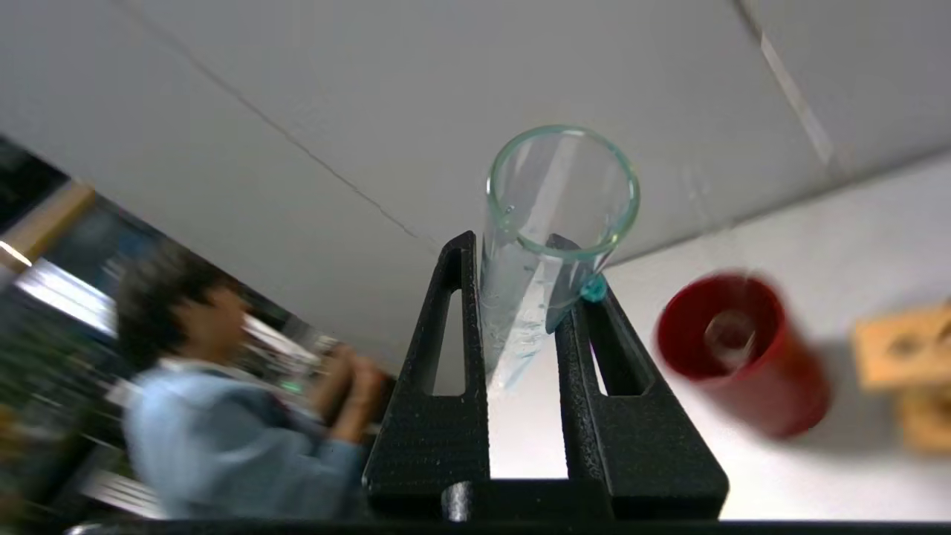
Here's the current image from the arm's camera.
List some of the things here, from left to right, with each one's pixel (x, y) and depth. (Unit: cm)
1. wooden block: [34, 233]; 202.8 cm
2. red cup: [782, 390]; 27.7 cm
3. wooden block: [911, 349]; 21.7 cm

